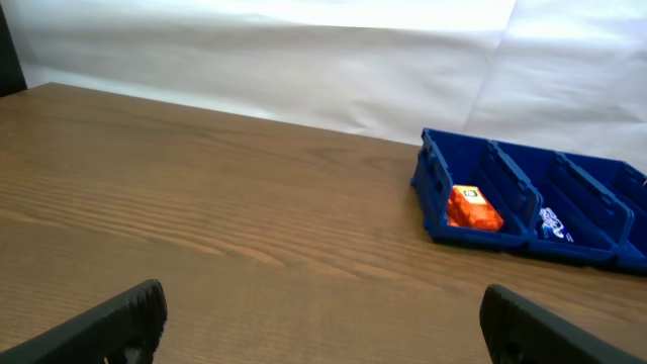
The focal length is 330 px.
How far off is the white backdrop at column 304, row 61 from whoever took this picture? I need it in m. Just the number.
0.560
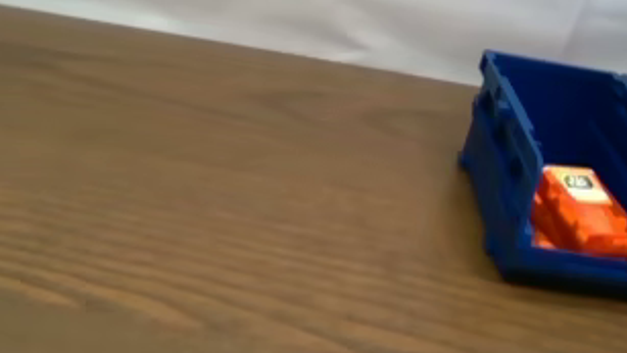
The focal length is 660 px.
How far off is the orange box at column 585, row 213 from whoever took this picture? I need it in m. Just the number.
0.387
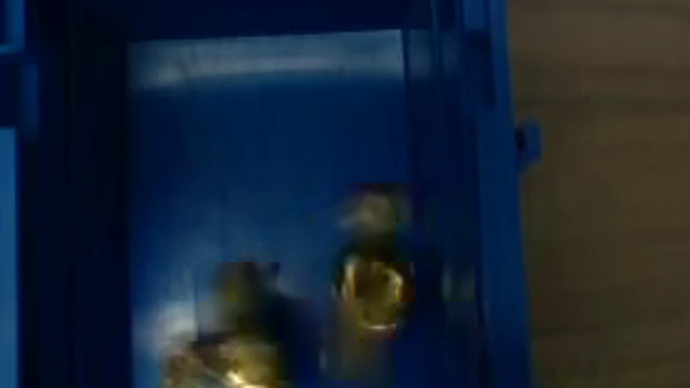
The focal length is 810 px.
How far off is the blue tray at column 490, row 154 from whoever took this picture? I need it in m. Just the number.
0.148
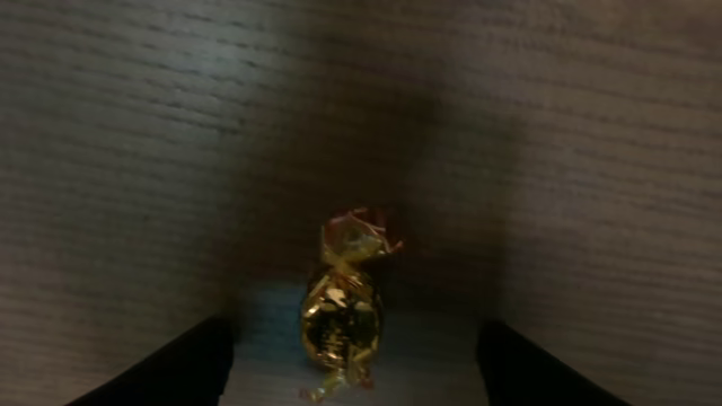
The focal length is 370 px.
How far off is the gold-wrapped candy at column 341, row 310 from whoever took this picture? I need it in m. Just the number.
0.088
